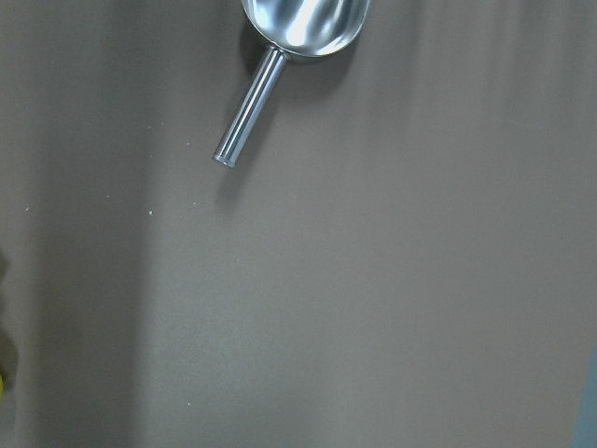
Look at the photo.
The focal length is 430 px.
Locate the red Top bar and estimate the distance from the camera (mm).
No red Top bar in view, so I can't say.
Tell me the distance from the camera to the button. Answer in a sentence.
No button in view, so I can't say.
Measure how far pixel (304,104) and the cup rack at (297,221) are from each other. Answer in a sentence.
This photo doesn't show any cup rack.
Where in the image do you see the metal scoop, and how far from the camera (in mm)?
(298,28), 340 mm
